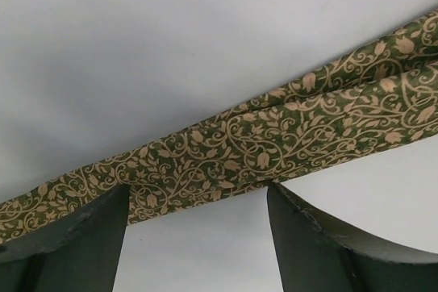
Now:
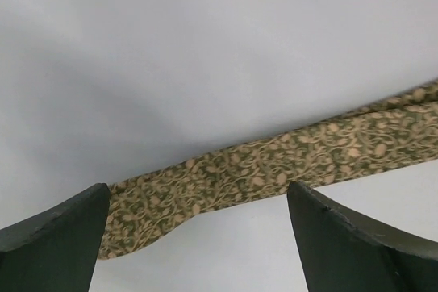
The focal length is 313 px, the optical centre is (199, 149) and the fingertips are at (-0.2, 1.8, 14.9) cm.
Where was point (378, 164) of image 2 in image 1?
[267, 176]
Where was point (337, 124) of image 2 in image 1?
[202, 132]
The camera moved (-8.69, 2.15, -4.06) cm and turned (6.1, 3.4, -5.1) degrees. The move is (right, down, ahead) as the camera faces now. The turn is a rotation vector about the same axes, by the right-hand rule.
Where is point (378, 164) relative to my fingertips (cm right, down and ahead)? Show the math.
Match in image 1: (267, 176)
Lens distortion: small
With the camera's turn undone = (267, 176) rotated by (-6.1, -3.4, 5.1) degrees = (245, 215)
Disparity in x = 245 - 378 = -133 px
Pixels from centre = 245 - 199 = 46 px
Depth = (focal length * move right - pixels from centre * move ahead) / disparity = (313 * (-8.69) - 46 * (-4.06)) / (-133) = (-2719.97 - (-186.76)) / (-133) = -2533.21 / (-133) = 19.0 cm
Right of the camera ~ 11.1 cm
Down from the camera ~ 0.9 cm
From the fingertips = (right, down, depth) - fingertips = (11.1, 0.9, 19.0) - (-0.2, 1.8, 14.9) = (11.3, -0.9, 4.1) cm
Would closing now pinch that exact spot? no
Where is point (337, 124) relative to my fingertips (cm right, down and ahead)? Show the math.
Match in image 1: (202, 132)
Lens distortion: small
With the camera's turn undone = (202, 132) rotated by (-6.1, -3.4, 5.1) degrees = (183, 165)
Disparity in x = 183 - 337 = -154 px
Pixels from centre = 183 - 199 = -16 px
Depth = (focal length * move right - pixels from centre * move ahead) / disparity = (313 * (-8.69) - (-16) * (-4.06)) / (-154) = (-2719.97 - 64.96) / (-154) = -2784.93 / (-154) = 18.1 cm
Right of the camera = (x - centre x) * depth / focal length = (337 - 199) * 18.1 / 313 = 8.0 cm
Down from the camera = (y - centre y) * depth / focal length = (124 - 149) * 18.1 / 313 = -1.4 cm
From the fingertips = (right, down, depth) - fingertips = (8.0, -1.4, 18.1) - (-0.2, 1.8, 14.9) = (8.2, -3.2, 3.2) cm
Would closing now pinch that exact spot? no
